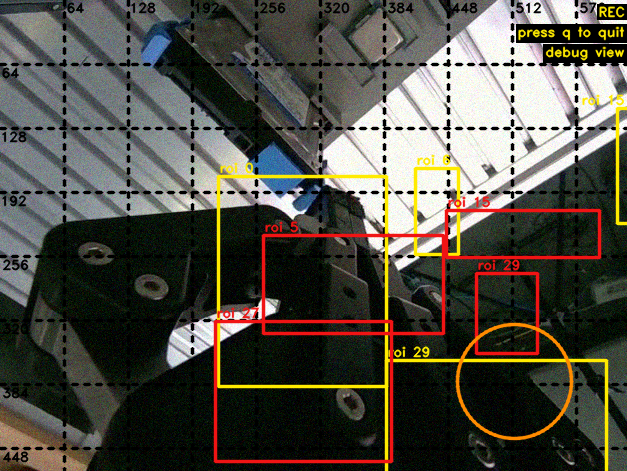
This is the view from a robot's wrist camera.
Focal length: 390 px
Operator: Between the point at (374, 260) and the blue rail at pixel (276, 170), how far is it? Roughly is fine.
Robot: It's about 10 cm.
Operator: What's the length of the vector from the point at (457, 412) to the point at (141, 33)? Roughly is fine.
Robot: 36 cm
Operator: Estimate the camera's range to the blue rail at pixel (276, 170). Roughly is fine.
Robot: Somewhere near 21 cm.
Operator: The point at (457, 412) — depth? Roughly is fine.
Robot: It's about 7 cm away.
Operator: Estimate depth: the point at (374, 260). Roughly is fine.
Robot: Somewhere near 12 cm.
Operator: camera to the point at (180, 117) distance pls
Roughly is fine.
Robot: Somewhere near 36 cm.
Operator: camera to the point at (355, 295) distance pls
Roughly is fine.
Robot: Depth: 9 cm.
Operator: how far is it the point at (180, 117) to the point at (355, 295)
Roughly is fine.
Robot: My estimate is 32 cm.
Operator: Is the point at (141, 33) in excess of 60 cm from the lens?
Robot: nope
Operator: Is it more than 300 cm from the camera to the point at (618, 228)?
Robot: nope
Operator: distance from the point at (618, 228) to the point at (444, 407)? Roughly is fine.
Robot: Roughly 161 cm in a straight line.
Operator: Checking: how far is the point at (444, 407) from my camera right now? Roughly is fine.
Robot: 7 cm or so.
